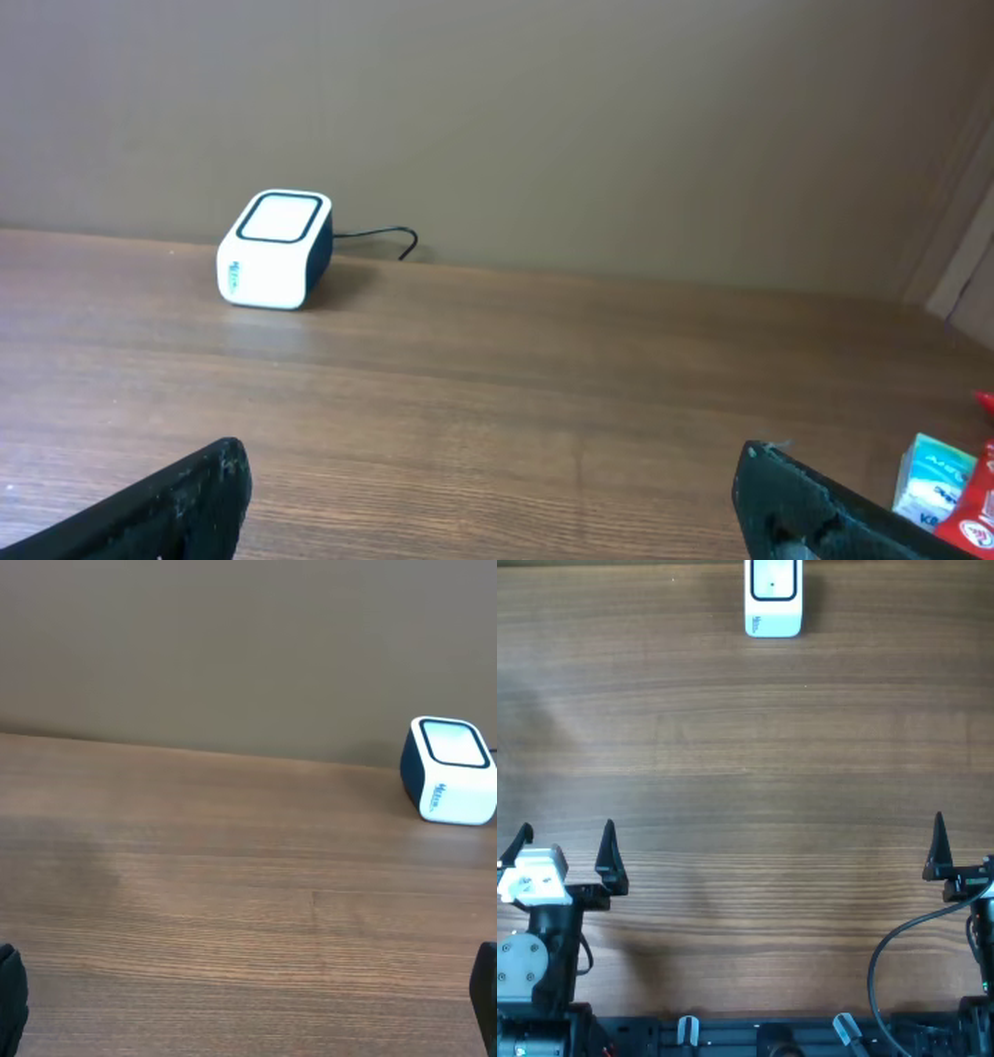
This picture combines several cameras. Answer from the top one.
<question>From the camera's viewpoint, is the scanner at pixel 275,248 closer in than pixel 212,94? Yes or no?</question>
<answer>yes</answer>
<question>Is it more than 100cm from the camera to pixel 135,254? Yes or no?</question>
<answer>no</answer>
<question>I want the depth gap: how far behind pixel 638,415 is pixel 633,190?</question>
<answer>21cm</answer>
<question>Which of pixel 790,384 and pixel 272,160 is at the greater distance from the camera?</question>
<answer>pixel 272,160</answer>
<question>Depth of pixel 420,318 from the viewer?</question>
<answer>51cm</answer>
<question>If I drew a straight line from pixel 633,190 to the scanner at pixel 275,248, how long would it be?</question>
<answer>41cm</answer>
